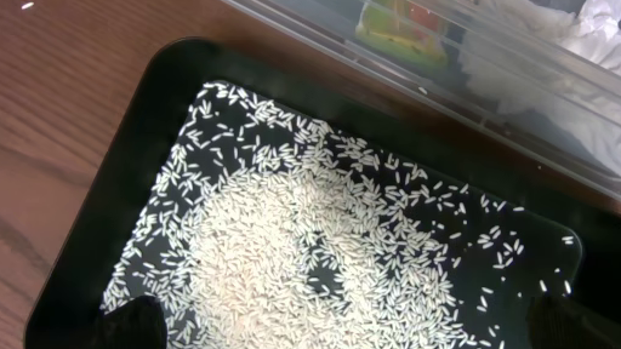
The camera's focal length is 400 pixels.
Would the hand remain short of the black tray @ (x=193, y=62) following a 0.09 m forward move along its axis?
Yes
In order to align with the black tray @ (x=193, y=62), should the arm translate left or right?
left
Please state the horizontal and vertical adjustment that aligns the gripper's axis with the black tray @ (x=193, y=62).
0.082 m left / 0.034 m up
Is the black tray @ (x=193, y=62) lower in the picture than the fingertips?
No
